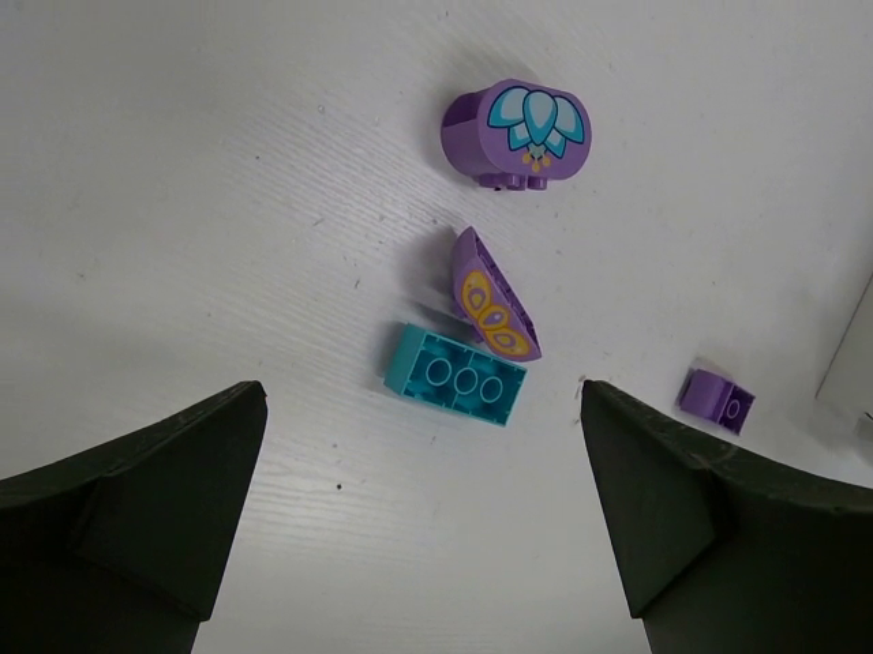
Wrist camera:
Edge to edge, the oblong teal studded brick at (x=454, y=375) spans 1.2 inches.
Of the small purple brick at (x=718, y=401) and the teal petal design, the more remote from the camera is the small purple brick.
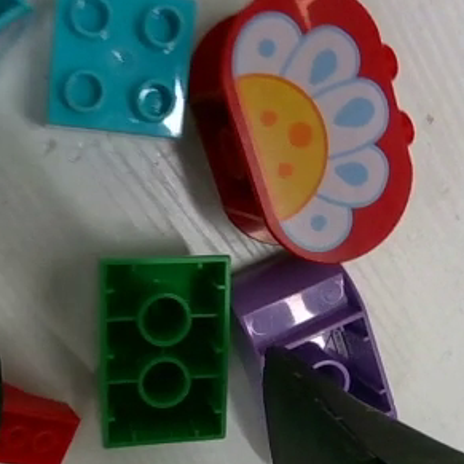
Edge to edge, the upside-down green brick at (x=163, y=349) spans 1.2 inches.
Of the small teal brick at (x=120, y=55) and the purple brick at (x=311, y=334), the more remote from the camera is the purple brick.
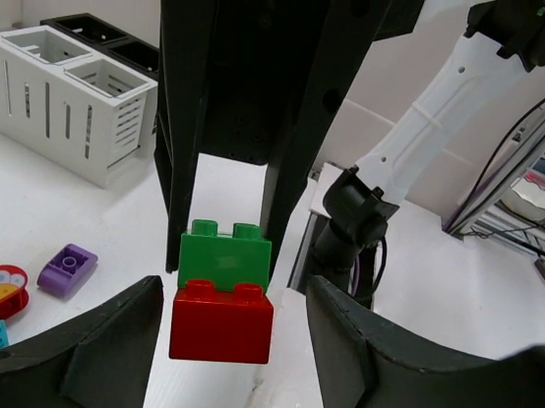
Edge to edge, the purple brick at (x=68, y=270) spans 1.5 inches.
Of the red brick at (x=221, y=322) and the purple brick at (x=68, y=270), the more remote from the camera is the purple brick.
